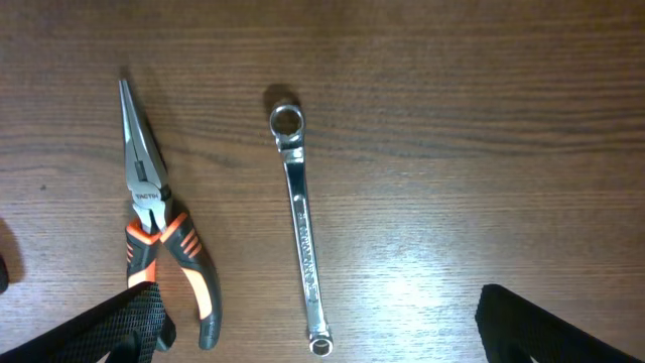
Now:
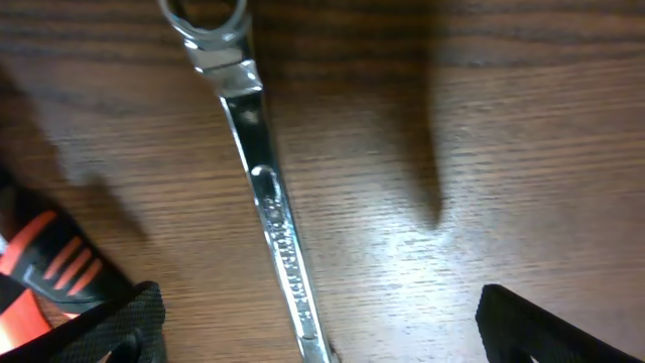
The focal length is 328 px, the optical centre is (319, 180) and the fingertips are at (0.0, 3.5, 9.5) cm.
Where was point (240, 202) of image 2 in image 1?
[284, 215]
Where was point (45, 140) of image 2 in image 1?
[193, 176]
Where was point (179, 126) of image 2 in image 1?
[259, 174]
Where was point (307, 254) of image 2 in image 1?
[316, 250]
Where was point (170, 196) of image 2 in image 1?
[247, 209]
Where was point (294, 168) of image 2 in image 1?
[314, 199]
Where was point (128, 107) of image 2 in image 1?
[237, 163]
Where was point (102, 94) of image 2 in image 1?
[227, 156]
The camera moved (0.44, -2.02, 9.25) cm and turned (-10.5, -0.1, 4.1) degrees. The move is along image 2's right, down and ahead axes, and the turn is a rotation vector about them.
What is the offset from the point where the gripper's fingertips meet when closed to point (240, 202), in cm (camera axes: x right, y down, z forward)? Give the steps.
Same point in image 1: (284, 215)
Lens distortion: small
Without the rotation = (284, 215) rotated by (10.5, 0.1, -4.1) degrees = (285, 157)
Disparity in x = 285 - 240 = 45 px
Pixels from centre = 285 - 319 = -34 px
Depth = (focal length * move right - pixels from centre * move ahead) / disparity = (328 * 0.44 - (-34) * 9.25) / 45 = (144.32 - (-314.5)) / 45 = 458.82 / 45 = 10.2 cm
Right of the camera = (x - centre x) * depth / focal length = (240 - 319) * 10.2 / 328 = -2.5 cm
Down from the camera = (y - centre y) * depth / focal length = (202 - 180) * 10.2 / 328 = 0.7 cm
From the fingertips = (right, down, depth) - fingertips = (-2.5, 0.7, 10.2) - (0.0, 3.5, 9.5) = (-2.5, -2.8, 0.7) cm
Between the fingers? no
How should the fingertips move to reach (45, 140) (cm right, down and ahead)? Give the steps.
Same point in image 1: (193, 176)
Lens distortion: small
Without the rotation = (193, 176) rotated by (10.5, 0.1, -4.1) degrees = (189, 124)
Disparity in x = 189 - 45 = 144 px
Pixels from centre = 189 - 319 = -130 px
Depth = (focal length * move right - pixels from centre * move ahead) / disparity = (328 * 0.44 - (-130) * 9.25) / 144 = (144.32 - (-1202.5)) / 144 = 1346.82 / 144 = 9.4 cm
Right of the camera = (x - centre x) * depth / focal length = (45 - 319) * 9.4 / 328 = -7.9 cm
Down from the camera = (y - centre y) * depth / focal length = (140 - 180) * 9.4 / 328 = -1.1 cm
From the fingertips = (right, down, depth) - fingertips = (-7.9, -1.1, 9.4) - (0.0, 3.5, 9.5) = (-7.9, -4.6, -0.1) cm
Between the fingers? no
